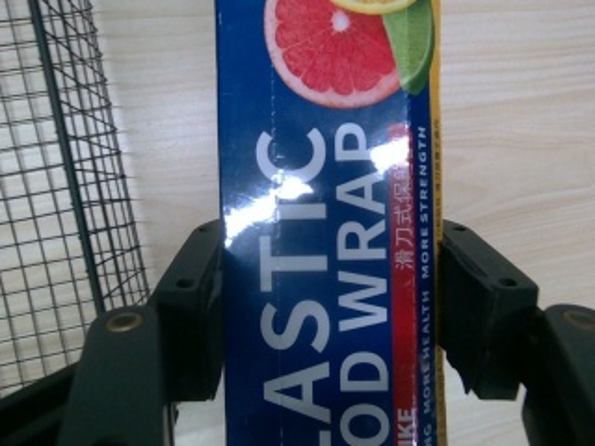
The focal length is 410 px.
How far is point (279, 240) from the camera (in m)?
0.072
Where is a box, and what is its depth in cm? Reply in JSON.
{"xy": [330, 121], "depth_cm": 7.3}
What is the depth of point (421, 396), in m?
0.072
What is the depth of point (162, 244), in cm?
23.0
